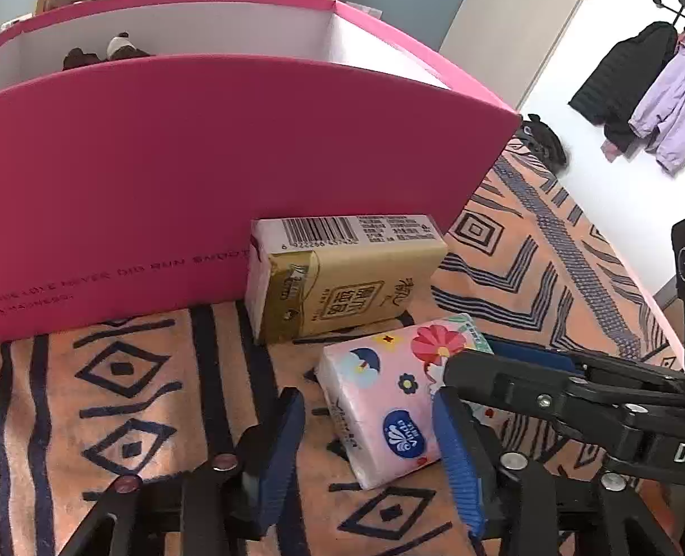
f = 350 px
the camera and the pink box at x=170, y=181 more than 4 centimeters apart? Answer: Yep
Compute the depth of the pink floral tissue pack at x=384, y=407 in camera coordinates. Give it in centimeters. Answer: The pink floral tissue pack at x=384, y=407 sits about 11.6 centimeters away.
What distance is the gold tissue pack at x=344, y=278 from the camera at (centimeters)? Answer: The camera is 12.3 centimeters from the gold tissue pack at x=344, y=278.
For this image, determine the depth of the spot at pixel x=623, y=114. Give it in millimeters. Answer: Looks like 931 millimeters.
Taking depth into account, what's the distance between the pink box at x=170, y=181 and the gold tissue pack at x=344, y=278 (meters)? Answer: Approximately 0.067 meters.
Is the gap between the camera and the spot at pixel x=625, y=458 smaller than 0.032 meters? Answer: Nope
